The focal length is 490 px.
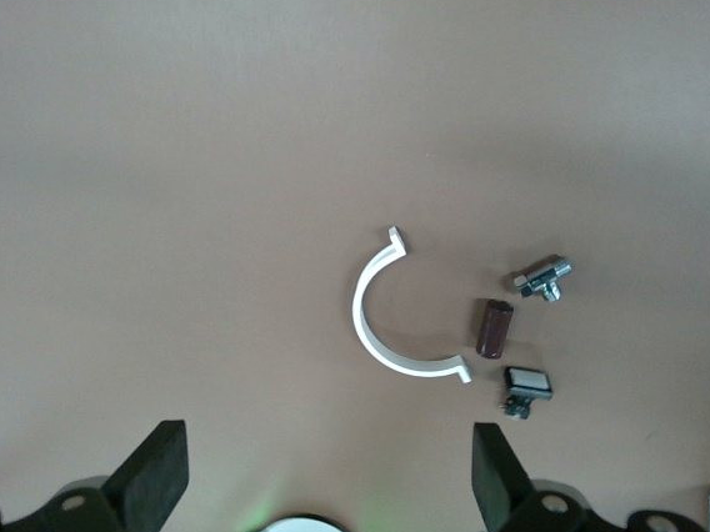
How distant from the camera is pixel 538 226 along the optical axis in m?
0.506

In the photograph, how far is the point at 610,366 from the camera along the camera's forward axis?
558 mm

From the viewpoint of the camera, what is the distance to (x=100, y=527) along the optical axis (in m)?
0.095

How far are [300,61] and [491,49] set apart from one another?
0.597 ft

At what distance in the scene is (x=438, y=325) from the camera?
0.560 meters

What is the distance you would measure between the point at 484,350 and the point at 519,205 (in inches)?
6.48

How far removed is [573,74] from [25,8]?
53.3 centimetres

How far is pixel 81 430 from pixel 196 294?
0.952 ft

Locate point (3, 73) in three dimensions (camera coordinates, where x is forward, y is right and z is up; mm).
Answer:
(500, -363, 200)

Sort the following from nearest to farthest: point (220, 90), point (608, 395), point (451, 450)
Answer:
point (220, 90) < point (608, 395) < point (451, 450)

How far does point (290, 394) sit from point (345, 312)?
138mm

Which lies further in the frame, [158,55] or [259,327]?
[259,327]

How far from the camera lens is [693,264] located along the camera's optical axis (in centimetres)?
50.5

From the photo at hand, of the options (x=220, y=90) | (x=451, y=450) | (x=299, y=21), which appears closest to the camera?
(x=299, y=21)

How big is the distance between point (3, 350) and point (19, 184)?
0.775 feet

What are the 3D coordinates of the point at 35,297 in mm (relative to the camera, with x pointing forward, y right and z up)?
(598, -395, -39)

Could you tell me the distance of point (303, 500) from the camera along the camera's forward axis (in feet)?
2.229

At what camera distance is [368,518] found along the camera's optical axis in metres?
0.681

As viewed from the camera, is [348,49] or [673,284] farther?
[673,284]

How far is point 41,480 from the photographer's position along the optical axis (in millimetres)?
714

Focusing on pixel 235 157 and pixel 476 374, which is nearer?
pixel 235 157

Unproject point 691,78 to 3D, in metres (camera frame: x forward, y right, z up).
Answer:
(0.441, 0.312, 0.174)

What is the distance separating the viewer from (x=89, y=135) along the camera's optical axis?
0.517 meters
